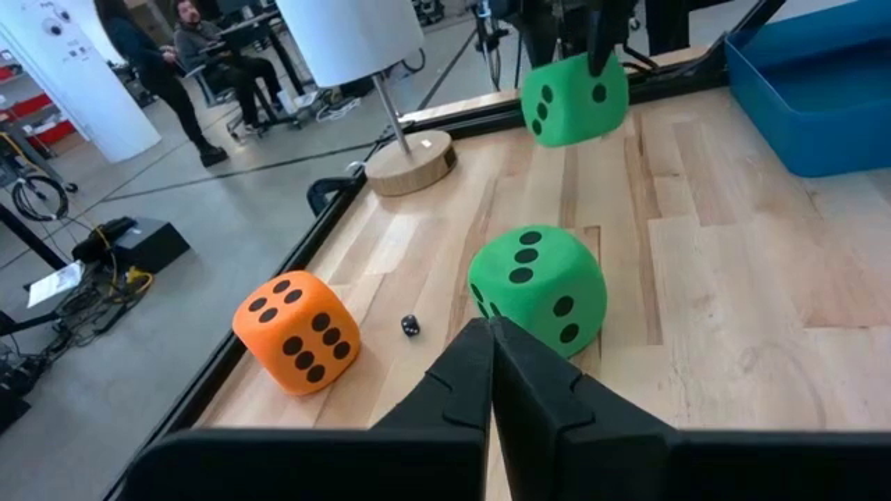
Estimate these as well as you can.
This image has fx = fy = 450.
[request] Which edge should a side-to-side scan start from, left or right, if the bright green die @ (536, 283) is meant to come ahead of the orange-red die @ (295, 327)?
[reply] right
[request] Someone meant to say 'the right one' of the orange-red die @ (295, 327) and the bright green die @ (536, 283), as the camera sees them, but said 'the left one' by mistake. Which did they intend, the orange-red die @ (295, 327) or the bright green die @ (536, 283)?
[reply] the bright green die
